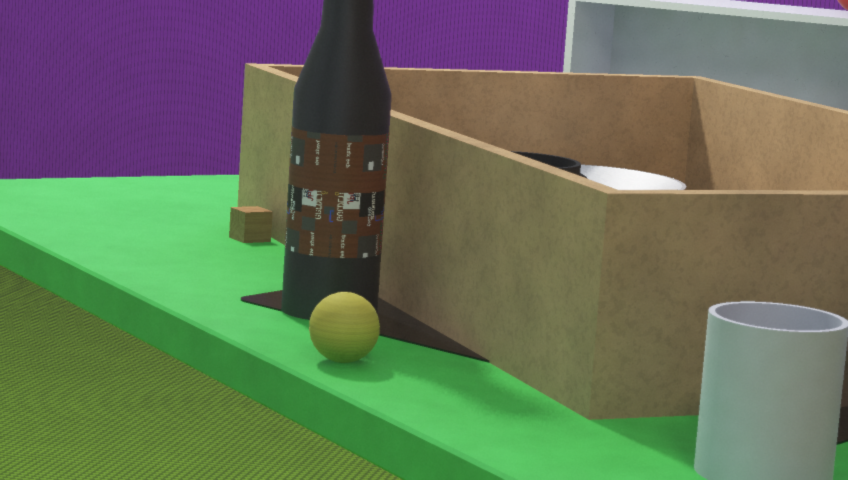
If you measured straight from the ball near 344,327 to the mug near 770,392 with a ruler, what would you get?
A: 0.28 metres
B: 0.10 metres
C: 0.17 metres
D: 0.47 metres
A: 0.28 metres
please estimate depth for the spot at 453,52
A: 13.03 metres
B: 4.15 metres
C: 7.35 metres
B: 4.15 metres
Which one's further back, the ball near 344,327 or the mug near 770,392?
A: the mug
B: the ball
B: the ball
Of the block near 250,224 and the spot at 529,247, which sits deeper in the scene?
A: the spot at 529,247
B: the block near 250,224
B: the block near 250,224
